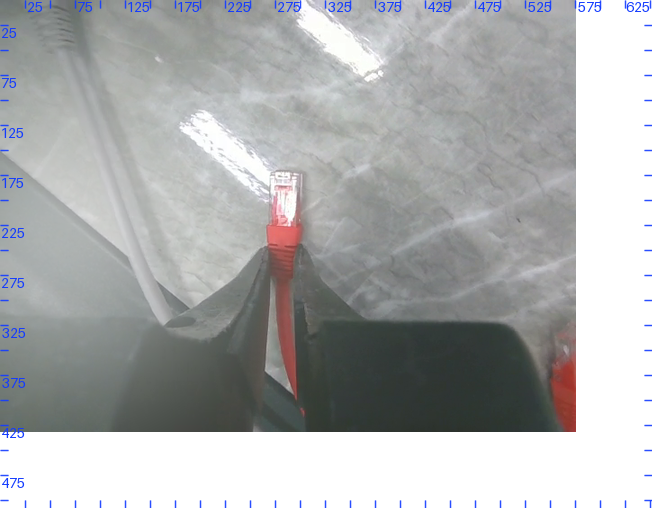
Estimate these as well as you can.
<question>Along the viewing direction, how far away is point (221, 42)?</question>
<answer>14.0 centimetres</answer>
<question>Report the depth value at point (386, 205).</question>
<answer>14.2 centimetres</answer>
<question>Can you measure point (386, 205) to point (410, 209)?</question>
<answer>1.0 centimetres</answer>
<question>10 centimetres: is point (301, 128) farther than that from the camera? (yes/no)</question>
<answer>yes</answer>
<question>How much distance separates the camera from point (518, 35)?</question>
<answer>12.4 centimetres</answer>
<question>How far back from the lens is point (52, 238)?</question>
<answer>16.6 centimetres</answer>
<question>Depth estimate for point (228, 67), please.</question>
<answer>14.1 centimetres</answer>
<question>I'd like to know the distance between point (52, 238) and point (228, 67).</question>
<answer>11.5 centimetres</answer>
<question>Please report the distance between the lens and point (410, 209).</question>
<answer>14.1 centimetres</answer>
